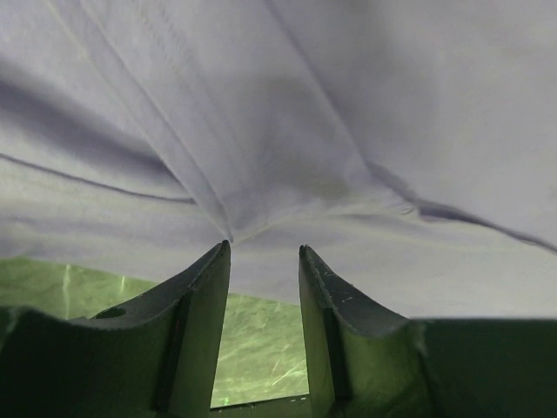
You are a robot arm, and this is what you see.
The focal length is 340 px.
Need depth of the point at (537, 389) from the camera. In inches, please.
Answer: 1.1 in
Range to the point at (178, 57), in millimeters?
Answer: 134 mm
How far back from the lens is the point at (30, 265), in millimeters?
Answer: 185 mm
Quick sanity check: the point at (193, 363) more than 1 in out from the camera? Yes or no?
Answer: Yes
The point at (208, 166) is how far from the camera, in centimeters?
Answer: 16.7 cm
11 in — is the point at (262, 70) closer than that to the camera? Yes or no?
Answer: Yes
